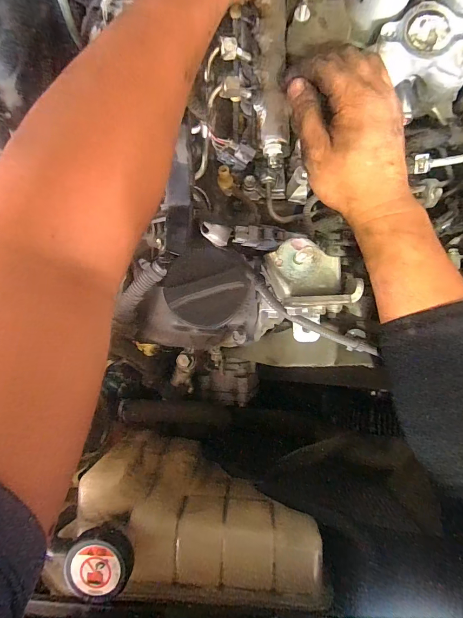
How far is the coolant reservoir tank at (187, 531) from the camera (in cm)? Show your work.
Opposite edges: (75, 521), (322, 538)
Physical span ≈ 23.0 cm
Apparent span = √((322 - 75)² + (538 - 521)²) = 248 px
Focal length ≈ 330 px
Distance = focal length × physical span / apparent span = 330 × 23.0 / 248 = 30.6 cm
